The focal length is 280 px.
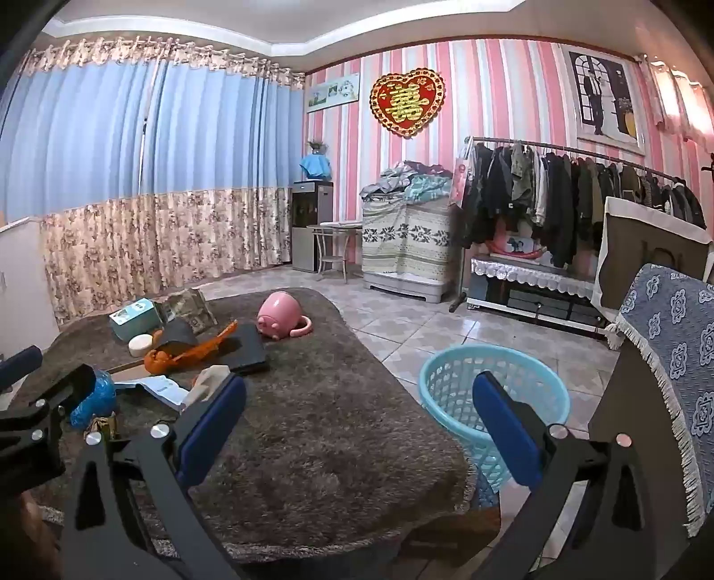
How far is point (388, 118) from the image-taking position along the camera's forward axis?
243.0 cm

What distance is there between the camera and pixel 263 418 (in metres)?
0.30

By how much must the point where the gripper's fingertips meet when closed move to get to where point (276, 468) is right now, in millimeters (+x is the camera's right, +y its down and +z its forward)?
(-85, 144, 104)

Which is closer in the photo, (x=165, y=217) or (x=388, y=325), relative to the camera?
(x=388, y=325)

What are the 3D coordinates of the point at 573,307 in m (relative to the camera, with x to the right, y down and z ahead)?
(1.617, 0.104, 1.603)

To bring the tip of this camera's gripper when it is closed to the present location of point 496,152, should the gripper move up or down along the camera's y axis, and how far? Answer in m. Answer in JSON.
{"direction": "up", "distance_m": 1.063}

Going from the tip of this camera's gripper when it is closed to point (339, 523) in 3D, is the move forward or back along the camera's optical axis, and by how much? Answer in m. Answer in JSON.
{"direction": "forward", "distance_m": 0.059}

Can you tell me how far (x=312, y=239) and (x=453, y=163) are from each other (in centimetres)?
167.5

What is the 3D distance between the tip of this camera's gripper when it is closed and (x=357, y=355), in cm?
33.4

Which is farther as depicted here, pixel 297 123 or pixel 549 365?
pixel 297 123

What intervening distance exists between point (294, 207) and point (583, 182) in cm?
287.9

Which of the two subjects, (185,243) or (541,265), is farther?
(185,243)

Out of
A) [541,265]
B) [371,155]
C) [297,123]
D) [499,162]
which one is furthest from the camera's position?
[297,123]

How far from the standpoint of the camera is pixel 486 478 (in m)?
0.27

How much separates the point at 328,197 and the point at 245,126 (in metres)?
1.29

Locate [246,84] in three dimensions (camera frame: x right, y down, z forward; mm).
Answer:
(-1243, -2317, 2208)

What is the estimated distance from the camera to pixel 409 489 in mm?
224

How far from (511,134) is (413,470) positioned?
101.52 inches

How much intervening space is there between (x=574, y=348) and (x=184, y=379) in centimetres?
204.2

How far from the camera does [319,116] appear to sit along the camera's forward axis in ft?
9.43

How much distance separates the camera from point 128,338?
42.7 cm

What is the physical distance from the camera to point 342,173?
114.72 inches

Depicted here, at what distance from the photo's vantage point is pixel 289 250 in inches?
130.32

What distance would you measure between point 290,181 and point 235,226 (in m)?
0.89

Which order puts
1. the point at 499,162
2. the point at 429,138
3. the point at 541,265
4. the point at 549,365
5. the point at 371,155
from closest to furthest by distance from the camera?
the point at 549,365 → the point at 499,162 → the point at 541,265 → the point at 429,138 → the point at 371,155

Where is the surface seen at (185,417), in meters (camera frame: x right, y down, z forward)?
(-0.056, 0.041, 0.070)

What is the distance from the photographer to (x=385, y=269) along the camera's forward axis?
234.1cm
